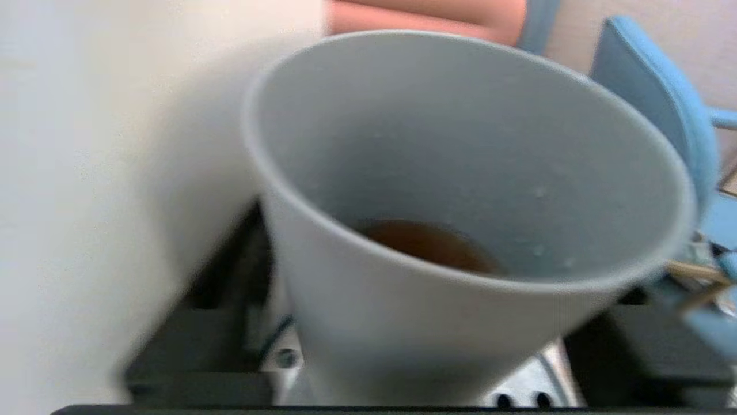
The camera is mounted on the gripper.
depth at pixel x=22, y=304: 7 cm.
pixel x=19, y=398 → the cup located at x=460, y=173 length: 12 cm.
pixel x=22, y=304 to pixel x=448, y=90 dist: 10 cm.
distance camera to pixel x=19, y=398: 9 cm.
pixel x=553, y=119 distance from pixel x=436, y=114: 3 cm.
